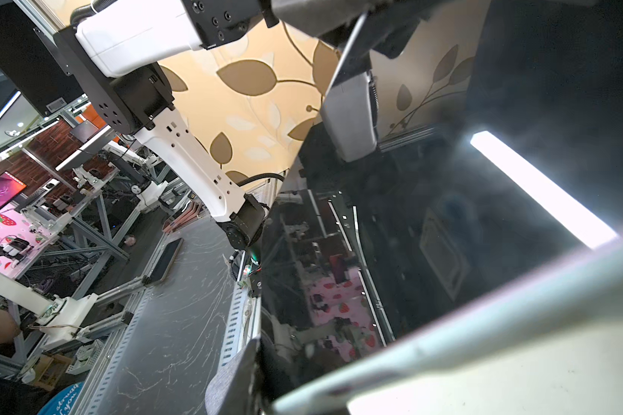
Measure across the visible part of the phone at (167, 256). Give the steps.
Real span: about 16.3 cm
Edges: (152, 284), (178, 239)
Span in the image = sqrt((178 - 152)^2 + (284 - 239)^2) = 52 px
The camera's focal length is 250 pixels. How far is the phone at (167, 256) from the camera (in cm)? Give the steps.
Depth = focal length * real span / span in the image = 250 * 16.3 / 52 = 78.4 cm
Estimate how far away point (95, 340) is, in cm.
78.3
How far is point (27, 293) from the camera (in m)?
0.780
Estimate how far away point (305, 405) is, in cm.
6.6
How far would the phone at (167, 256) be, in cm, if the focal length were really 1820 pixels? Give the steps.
Depth = focal length * real span / span in the image = 1820 * 16.3 / 52 = 570.5 cm
